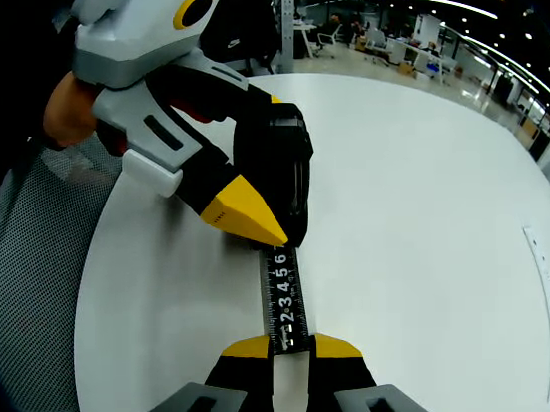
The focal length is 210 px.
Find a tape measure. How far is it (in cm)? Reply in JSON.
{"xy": [284, 311], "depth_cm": 11.5}
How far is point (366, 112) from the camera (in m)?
0.250
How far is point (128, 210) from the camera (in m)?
0.170
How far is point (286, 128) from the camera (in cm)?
10.7
